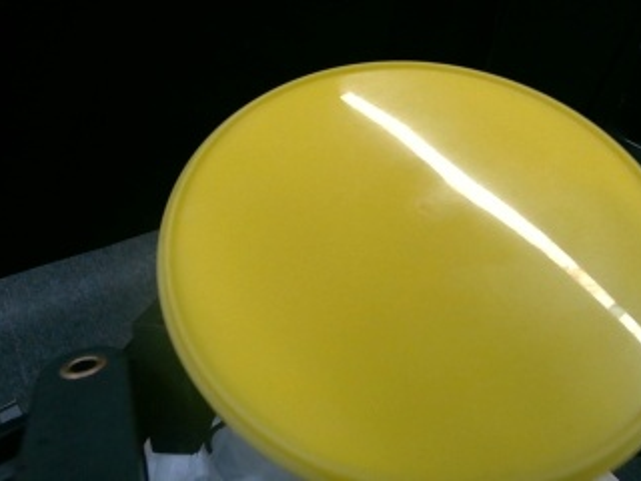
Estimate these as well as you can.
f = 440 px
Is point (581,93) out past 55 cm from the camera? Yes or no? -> Yes
